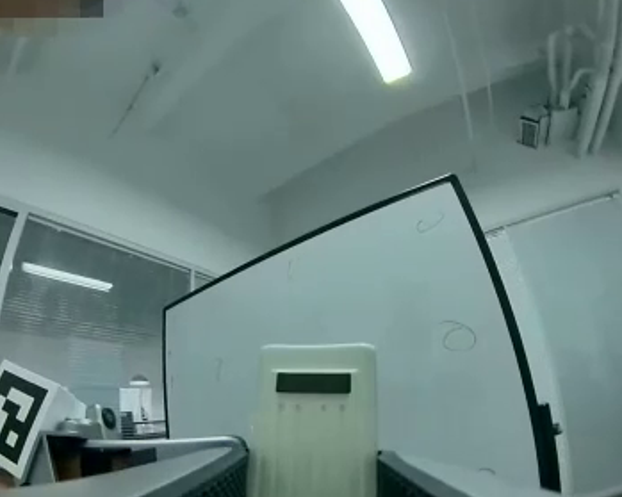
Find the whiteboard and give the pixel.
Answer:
(433,342)

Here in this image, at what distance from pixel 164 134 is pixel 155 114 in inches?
8.80

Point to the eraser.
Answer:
(312, 476)

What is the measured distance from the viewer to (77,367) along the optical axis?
120.0 centimetres

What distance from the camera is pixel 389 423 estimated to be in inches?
19.81

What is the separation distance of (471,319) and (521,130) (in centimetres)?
269.6

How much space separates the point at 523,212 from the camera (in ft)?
6.838

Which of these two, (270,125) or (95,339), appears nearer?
(95,339)

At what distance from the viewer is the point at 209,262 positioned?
2468mm

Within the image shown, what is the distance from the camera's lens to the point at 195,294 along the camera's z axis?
1037mm

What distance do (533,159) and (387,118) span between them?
4.838 feet

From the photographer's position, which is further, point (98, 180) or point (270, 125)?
point (270, 125)

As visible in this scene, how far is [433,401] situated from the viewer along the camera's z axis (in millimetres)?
478

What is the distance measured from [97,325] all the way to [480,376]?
6.467ft

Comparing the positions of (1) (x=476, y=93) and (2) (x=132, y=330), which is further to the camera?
(1) (x=476, y=93)

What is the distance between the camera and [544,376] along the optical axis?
1.515 metres

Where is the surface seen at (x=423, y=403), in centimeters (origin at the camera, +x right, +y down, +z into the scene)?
(24.7, 32.5, 48.8)

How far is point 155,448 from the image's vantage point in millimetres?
128

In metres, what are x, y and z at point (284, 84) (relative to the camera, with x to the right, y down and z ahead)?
(-0.229, -1.427, 2.289)
